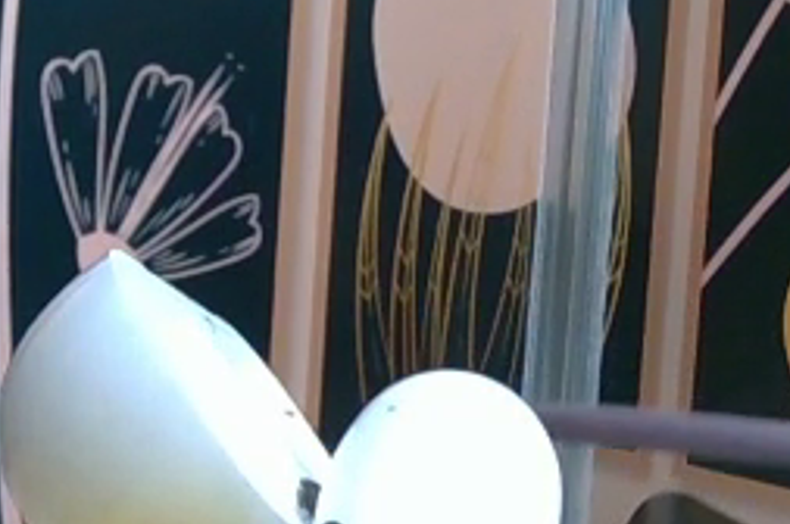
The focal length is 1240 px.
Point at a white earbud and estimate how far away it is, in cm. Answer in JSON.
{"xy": [441, 491], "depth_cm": 7.9}
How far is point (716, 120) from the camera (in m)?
0.86
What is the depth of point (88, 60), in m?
0.62
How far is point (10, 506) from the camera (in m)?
0.61
